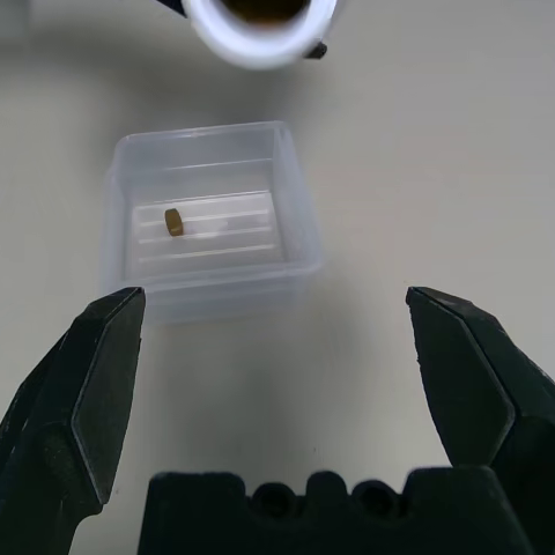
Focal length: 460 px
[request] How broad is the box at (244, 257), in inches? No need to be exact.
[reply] 5 inches.
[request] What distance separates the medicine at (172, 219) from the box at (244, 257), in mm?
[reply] 47 millimetres.
